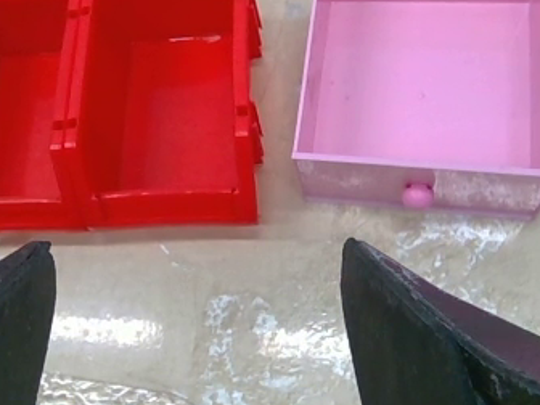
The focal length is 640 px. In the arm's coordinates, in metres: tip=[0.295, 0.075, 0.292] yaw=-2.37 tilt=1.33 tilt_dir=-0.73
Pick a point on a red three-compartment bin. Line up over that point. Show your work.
Red three-compartment bin: pixel (76, 103)
Going straight down, the gripper lands at: (306, 394)
Error right in the image ≈ -0.130 m
Error up in the image ≈ 0.174 m
Image right, in the arm's axes = (cos(yaw), sin(yaw)) = (cos(-2.37), sin(-2.37)) = (-0.717, -0.697)
Image up, in the arm's axes = (-sin(yaw), cos(yaw)) = (0.697, -0.717)
Move = error right × image right + error up × image up = -0.130 × (-0.717, -0.697) + 0.174 × (0.697, -0.717) = (0.214, -0.034) m
New position = tip + move = (0.295, 0.075) + (0.214, -0.034) = (0.509, 0.041) m
Length of the move = √(0.214² + (-0.034)²) = 0.217 m
Lined up before the move (within 0.02 m)? 0.217 ≥ 0.02, so no
